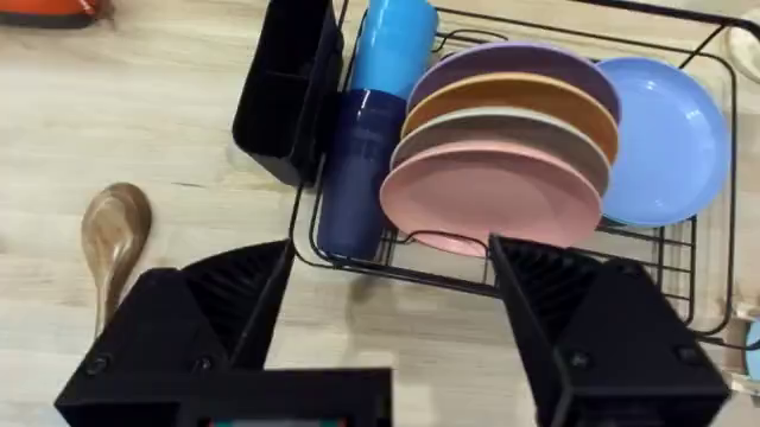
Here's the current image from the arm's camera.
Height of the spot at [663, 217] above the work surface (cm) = 3.9
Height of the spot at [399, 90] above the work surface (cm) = 8.2
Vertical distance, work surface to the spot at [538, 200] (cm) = 10.0
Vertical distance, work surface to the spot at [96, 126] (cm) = 0.0
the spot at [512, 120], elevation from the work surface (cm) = 18.1
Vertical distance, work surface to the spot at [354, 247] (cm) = 7.7
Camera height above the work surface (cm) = 44.8
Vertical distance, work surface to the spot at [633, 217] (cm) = 3.7
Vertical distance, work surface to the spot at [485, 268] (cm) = 0.0
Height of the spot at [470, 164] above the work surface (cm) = 13.0
